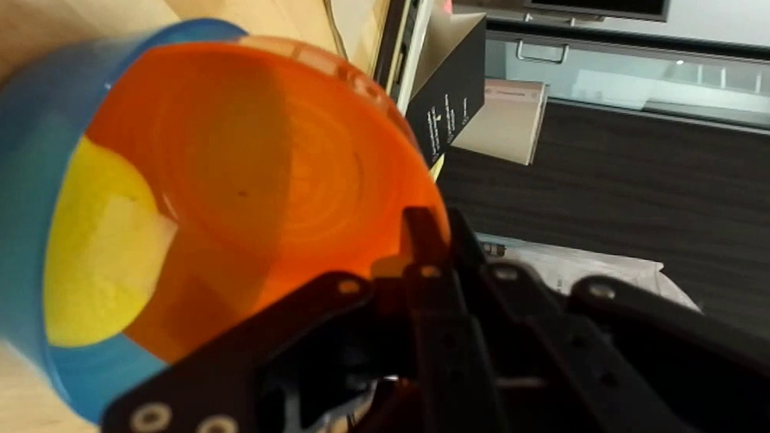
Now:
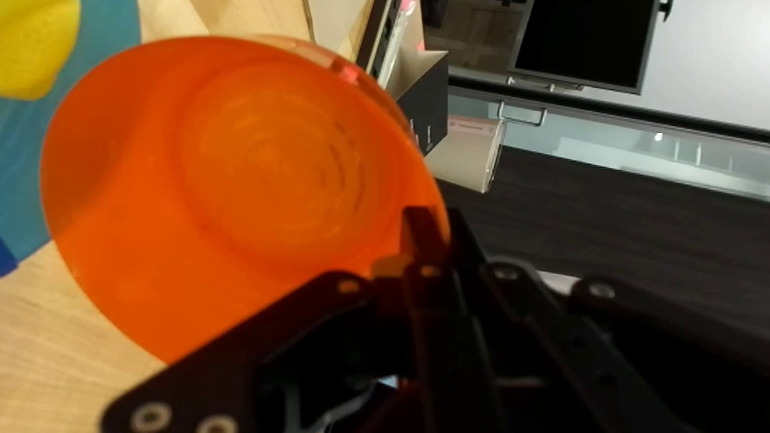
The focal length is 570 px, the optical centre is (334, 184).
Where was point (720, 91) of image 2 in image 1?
[751, 11]
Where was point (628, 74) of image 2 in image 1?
[652, 1]
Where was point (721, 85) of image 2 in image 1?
[752, 4]
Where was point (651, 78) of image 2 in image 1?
[676, 3]
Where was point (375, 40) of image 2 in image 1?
[403, 12]
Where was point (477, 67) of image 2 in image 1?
[491, 4]
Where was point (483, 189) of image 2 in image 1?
[527, 161]
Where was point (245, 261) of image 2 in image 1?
hidden
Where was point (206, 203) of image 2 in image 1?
hidden
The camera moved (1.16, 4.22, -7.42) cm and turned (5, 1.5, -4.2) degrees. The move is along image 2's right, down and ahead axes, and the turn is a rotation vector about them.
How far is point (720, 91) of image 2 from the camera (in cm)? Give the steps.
In image 1: (751, 11)
Lens distortion: small
With the camera's turn undone = (751, 11) rotated by (-5, -1.5, 4.2) degrees = (730, 96)
Disparity in x = 730 - 720 = 10 px
Pixels from centre = 730 - 334 = 396 px
Depth = (focal length * move right - pixels from centre * move ahead) / disparity = (570 * 1.16 - 396 * (-7.42)) / 10 = (661.2 - (-2938.32)) / 10 = 3599.52 / 10 = 360.0 cm
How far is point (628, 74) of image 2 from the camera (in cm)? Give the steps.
In image 1: (652, 1)
Lens distortion: small
With the camera's turn undone = (652, 1) rotated by (-5, -1.5, 4.2) degrees = (636, 79)
Disparity in x = 636 - 628 = 8 px, too small to triangulate
Estimated depth: about 336.6 cm
